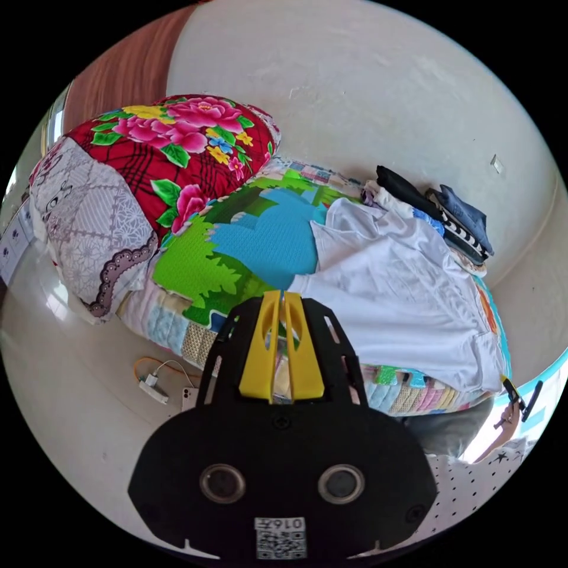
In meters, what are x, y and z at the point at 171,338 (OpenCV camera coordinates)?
(-0.204, 0.086, 0.245)

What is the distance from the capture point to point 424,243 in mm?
476

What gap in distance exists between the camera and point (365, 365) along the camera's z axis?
25.7cm

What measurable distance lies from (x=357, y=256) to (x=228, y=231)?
0.304 m

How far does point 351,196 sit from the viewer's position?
704 mm

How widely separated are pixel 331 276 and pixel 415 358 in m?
0.251

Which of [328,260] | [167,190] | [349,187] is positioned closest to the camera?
[167,190]

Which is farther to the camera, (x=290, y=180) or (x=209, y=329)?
(x=290, y=180)

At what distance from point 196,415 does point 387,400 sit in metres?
0.367

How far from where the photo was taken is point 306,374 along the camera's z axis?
0.219 feet

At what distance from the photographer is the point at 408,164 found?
2.192ft

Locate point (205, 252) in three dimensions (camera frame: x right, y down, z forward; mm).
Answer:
(-161, -72, 299)

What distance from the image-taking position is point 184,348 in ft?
0.809

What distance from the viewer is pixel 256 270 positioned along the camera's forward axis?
0.306m

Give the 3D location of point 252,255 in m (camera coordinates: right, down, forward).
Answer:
(-0.069, -0.068, 0.325)

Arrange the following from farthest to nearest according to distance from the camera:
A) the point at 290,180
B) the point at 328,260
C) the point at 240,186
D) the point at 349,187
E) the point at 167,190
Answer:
the point at 349,187
the point at 290,180
the point at 240,186
the point at 328,260
the point at 167,190

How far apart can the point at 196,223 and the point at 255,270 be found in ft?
0.627

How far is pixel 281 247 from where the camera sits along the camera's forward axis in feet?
1.169

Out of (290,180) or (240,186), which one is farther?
(290,180)

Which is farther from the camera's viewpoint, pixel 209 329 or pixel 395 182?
pixel 395 182

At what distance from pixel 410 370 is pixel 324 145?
1126 mm

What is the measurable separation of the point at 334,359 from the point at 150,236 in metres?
0.329

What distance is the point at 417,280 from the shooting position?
388 millimetres
